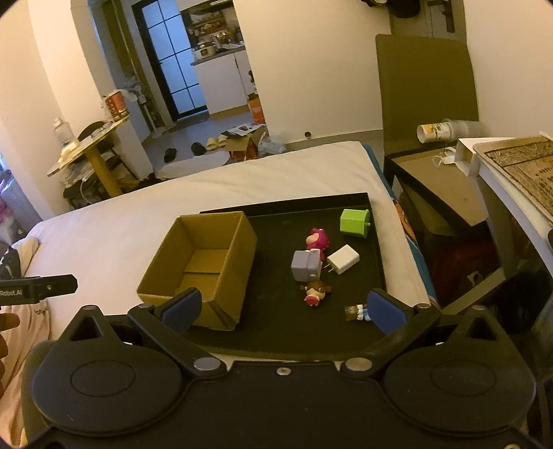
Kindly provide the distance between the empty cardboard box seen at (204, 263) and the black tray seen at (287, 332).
It comes to 214 millimetres.
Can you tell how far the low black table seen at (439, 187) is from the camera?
I'd estimate 524 millimetres.
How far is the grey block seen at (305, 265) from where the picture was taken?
Depth: 389 millimetres.
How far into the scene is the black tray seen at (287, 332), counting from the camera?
I'd say 353 millimetres.
